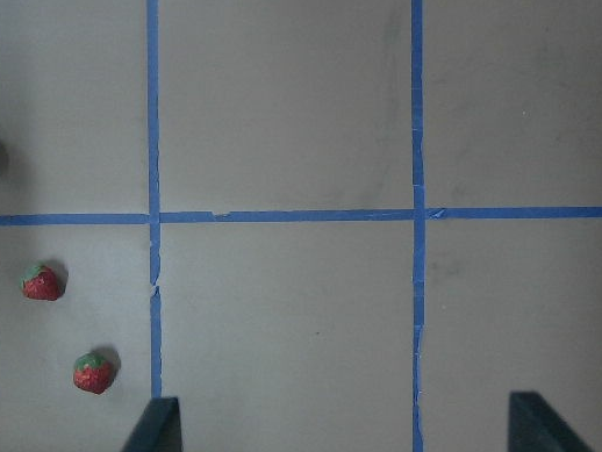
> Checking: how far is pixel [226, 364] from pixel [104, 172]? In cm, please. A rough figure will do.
21
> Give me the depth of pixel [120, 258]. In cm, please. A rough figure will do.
51
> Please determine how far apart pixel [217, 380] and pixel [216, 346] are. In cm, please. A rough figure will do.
3
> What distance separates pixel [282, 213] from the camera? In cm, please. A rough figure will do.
50
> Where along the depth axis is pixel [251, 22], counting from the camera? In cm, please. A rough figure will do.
49
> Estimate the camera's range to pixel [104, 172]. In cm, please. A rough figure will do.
51
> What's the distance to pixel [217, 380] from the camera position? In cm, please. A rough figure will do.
50
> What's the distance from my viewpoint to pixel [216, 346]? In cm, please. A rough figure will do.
50
